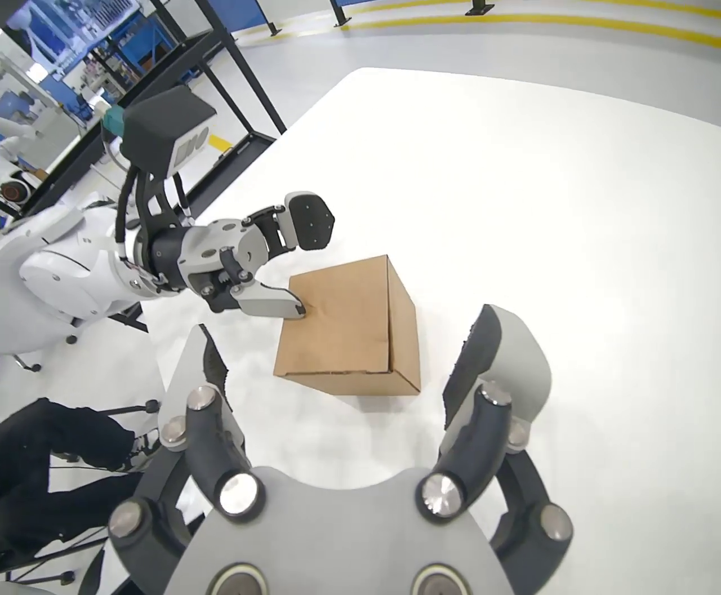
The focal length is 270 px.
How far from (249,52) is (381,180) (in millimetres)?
3916

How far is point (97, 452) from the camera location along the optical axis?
77.5 cm

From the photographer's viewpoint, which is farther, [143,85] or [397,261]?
[143,85]

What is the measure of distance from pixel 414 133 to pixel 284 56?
3039 mm

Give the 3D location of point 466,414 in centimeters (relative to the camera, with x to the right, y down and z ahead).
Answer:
(3.3, 3.3, 7.5)

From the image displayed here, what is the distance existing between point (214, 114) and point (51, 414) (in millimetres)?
933

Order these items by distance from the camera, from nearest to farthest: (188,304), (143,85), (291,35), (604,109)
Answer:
(604,109) < (188,304) < (143,85) < (291,35)

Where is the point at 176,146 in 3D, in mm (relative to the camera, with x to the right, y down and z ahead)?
(-106, -93, 164)

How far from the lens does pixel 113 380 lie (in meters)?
1.340

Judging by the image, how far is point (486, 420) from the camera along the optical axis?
2.74 inches

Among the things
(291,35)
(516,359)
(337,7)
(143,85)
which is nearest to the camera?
(516,359)

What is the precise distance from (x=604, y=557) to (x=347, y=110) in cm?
59.6

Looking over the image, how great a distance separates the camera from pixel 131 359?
137.6 centimetres

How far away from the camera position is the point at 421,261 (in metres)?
0.274

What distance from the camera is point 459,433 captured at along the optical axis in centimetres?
7.2

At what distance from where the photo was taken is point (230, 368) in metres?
0.313

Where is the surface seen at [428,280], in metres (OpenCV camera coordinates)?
(0.078, -0.015, 0.262)

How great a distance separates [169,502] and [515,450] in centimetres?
9.6

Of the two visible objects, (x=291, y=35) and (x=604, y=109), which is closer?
(x=604, y=109)

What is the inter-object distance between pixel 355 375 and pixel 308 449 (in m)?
0.109

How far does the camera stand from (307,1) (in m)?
2.386

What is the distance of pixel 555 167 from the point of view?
0.258 m

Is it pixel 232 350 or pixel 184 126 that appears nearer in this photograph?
pixel 184 126
